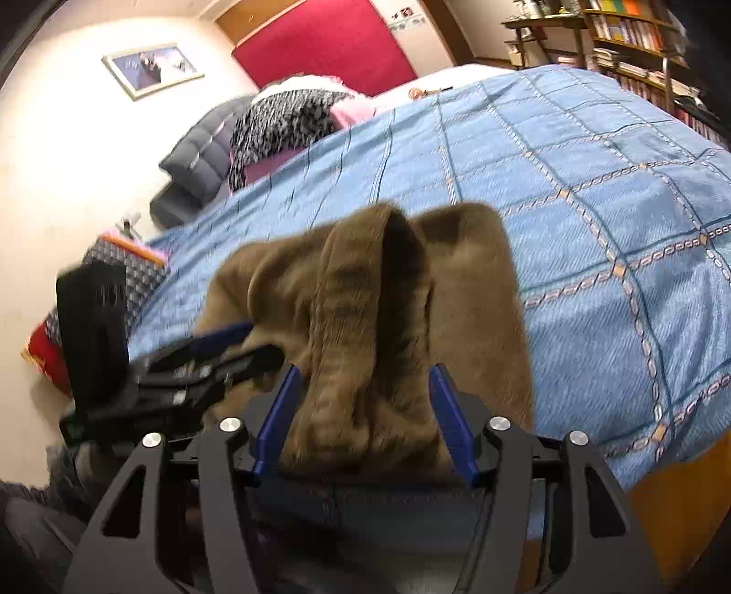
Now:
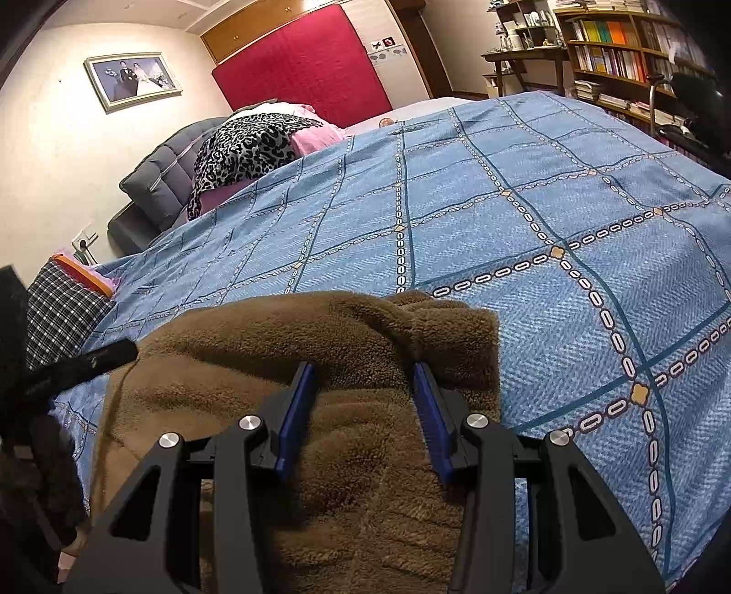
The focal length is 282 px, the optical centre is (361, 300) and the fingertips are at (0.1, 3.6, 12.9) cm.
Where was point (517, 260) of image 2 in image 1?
[536, 199]
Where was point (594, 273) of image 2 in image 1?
[588, 205]
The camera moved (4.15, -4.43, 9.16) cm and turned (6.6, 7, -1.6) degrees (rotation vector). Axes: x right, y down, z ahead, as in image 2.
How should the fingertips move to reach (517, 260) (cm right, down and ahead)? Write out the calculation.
Same point in image 1: (536, 199)
Lens distortion: too large to triangulate
Depth by eye ≈ 19.1 cm
Right of the camera ≈ 12.0 cm
Down from the camera ≈ -3.0 cm
Offset = (right, down, depth) − fingertips = (12.0, -3.0, 19.1) − (0.1, 3.6, 12.9) = (11.9, -6.6, 6.2) cm
Between the fingers? no
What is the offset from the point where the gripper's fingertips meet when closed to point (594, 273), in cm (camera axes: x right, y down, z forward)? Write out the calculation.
Same point in image 1: (588, 205)
Lens distortion: too large to triangulate
Depth by eye ≈ 14.0 cm
Right of the camera ≈ 15.6 cm
Down from the camera ≈ -1.8 cm
Offset = (right, down, depth) − fingertips = (15.6, -1.8, 14.0) − (0.1, 3.6, 12.9) = (15.5, -5.4, 1.1) cm
Between the fingers? no
